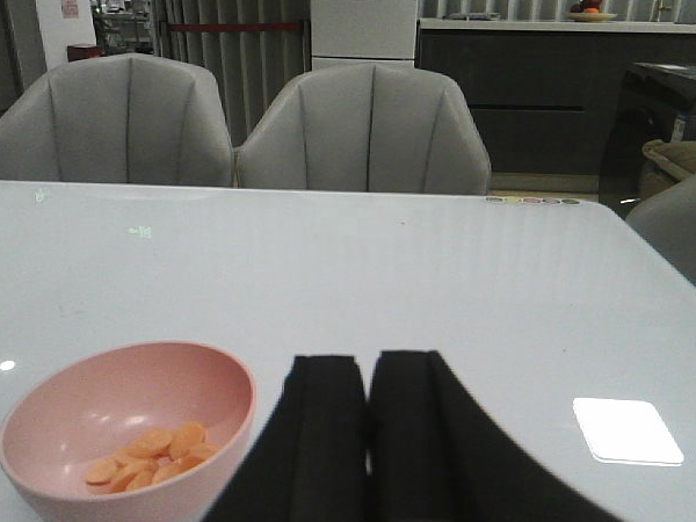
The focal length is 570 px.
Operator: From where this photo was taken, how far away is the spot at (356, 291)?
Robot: Estimated at 581 millimetres.
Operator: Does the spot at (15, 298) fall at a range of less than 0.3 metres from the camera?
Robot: no
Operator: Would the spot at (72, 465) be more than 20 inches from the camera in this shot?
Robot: no
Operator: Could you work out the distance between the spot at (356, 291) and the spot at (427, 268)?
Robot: Estimated: 96 millimetres.
